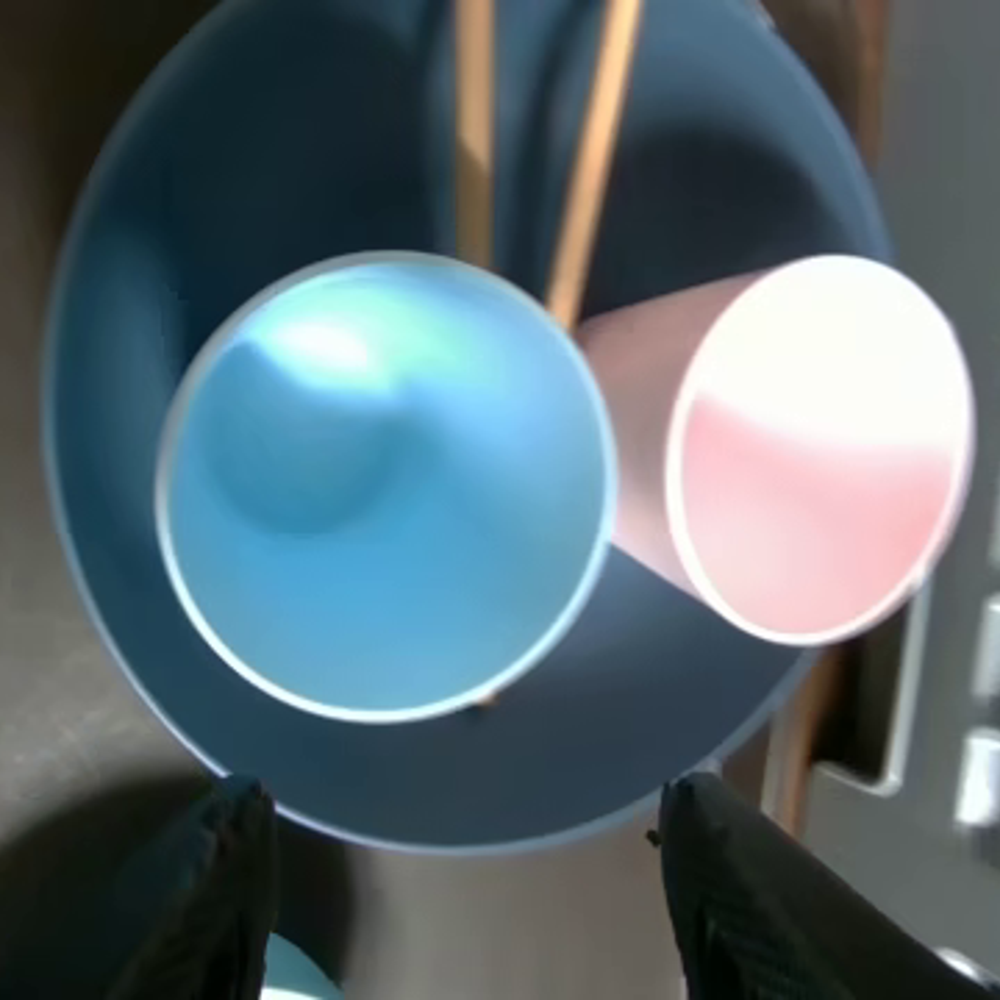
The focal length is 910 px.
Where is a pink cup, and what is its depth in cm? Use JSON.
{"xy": [779, 373], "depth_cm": 21.7}
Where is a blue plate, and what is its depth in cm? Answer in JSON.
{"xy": [273, 165], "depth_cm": 20.6}
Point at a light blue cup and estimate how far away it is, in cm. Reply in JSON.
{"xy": [384, 498], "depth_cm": 22.4}
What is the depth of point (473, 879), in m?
0.267
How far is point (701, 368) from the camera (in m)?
0.162
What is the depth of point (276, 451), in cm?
22.0
